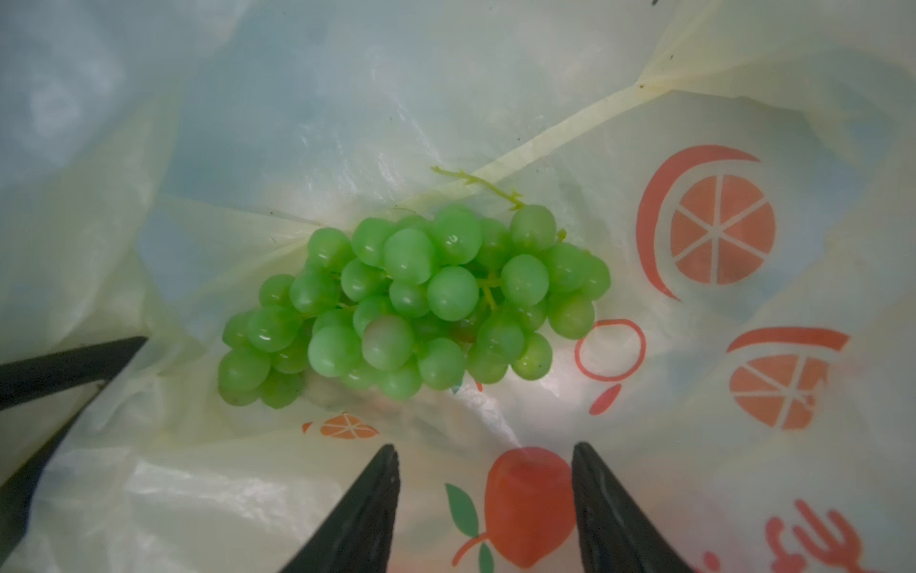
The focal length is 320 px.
(1) Move the jaws to point at the plastic bag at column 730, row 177: how far each way?
Solution: The offset is 0.114 metres to the right and 0.062 metres up.
(2) How much more must the gripper move forward for its fingers to be level with the plastic bag?
Solution: That'd be 0.088 metres.
